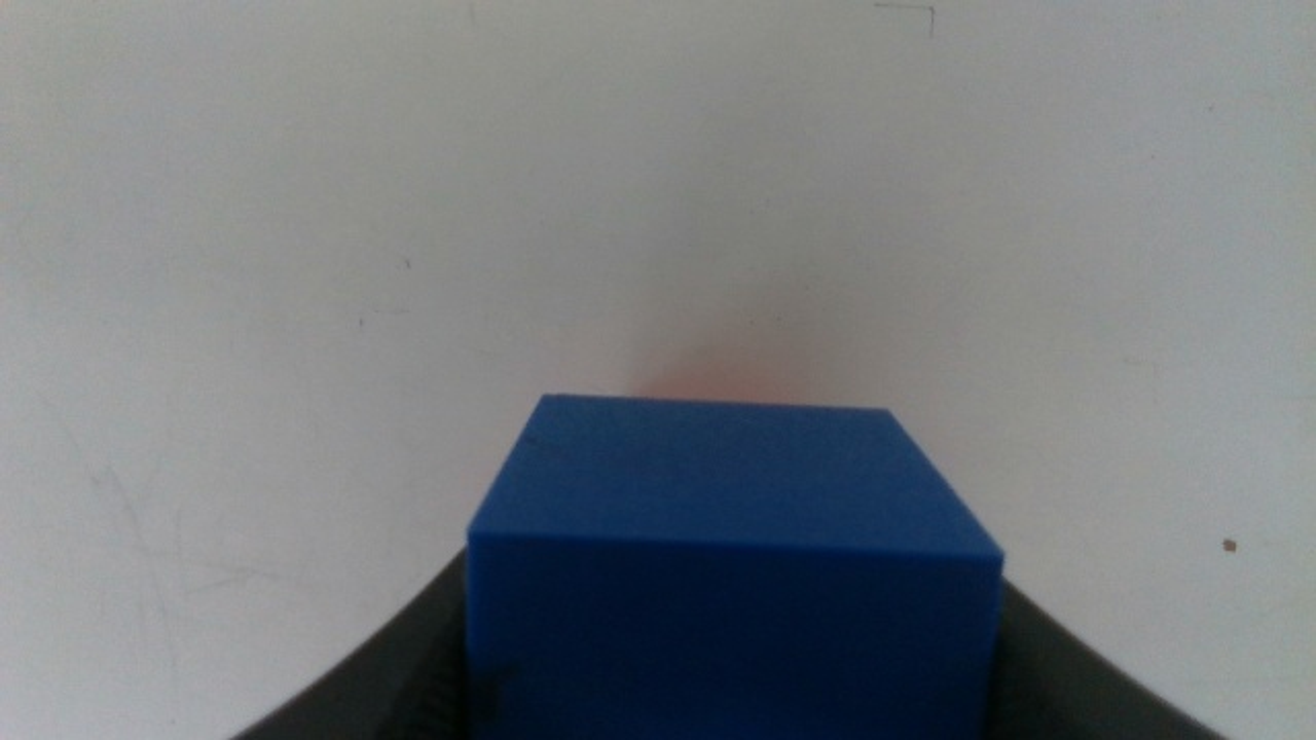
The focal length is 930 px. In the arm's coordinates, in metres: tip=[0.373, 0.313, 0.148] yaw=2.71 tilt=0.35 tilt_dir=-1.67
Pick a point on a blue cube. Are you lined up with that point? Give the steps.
Blue cube: at (733, 566)
Going straight down, the gripper lands at: (710, 615)
Error right in the image ≈ 0.004 m
Error up in the image ≈ 0.012 m
Image right, in the arm's axes = (cos(yaw), sin(yaw)) = (cos(2.71), sin(2.71)) = (-0.908, 0.418)
Image up, in the arm's axes = (-sin(yaw), cos(yaw)) = (-0.418, -0.908)
Move = error right × image right + error up × image up = 0.004 × (-0.908, 0.418) + 0.012 × (-0.418, -0.908) = (-0.009, -0.009) m
New position = tip + move = (0.373, 0.313) + (-0.009, -0.009) = (0.364, 0.304) m
Distance to move = √((-0.009)² + (-0.009)²) = 0.013 m
Lined up (within 0.02 m)? 0.013 < 0.02, so yes
